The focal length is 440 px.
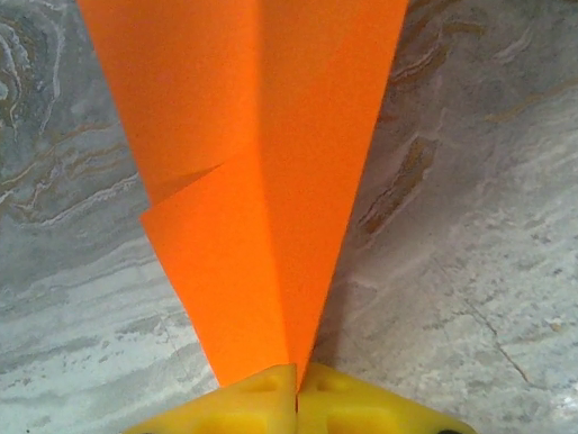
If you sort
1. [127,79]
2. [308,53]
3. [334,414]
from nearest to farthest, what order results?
[334,414] → [308,53] → [127,79]

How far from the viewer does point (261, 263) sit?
91mm

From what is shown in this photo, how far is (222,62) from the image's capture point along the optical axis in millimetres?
98

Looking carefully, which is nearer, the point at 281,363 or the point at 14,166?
the point at 281,363

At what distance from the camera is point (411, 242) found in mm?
97

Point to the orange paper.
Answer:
(260, 119)

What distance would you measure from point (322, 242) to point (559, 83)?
5.8 cm

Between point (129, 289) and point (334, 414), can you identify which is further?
point (129, 289)

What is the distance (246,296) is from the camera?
0.093 metres

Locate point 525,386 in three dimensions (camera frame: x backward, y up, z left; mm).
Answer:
(-90, -35, -49)

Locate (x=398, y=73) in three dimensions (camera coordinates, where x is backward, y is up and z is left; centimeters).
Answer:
(-9.8, 3.2, -2.4)

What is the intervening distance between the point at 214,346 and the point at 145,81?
0.067 m

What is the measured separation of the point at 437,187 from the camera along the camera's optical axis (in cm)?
9.5

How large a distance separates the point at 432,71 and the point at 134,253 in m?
0.085

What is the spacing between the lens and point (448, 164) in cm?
9.5

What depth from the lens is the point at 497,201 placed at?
92 mm

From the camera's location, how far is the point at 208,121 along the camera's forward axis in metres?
0.100

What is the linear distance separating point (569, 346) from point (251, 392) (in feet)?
0.212
